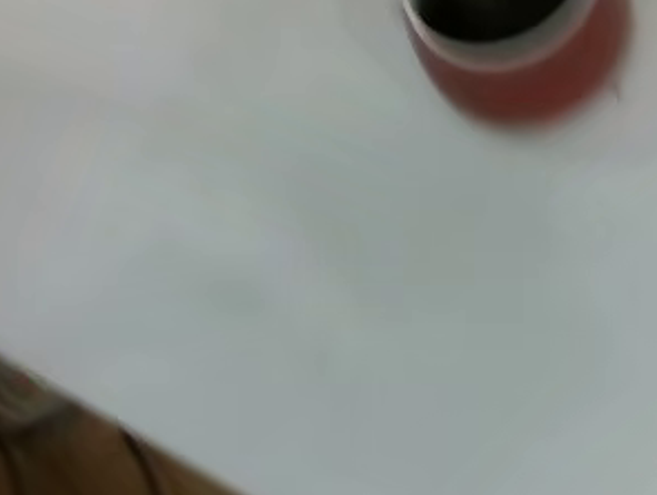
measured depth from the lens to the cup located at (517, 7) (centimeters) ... 56
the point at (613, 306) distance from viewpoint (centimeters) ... 61
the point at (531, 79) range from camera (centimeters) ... 57
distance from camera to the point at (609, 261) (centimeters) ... 61
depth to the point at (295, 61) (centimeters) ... 68
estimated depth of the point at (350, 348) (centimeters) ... 64
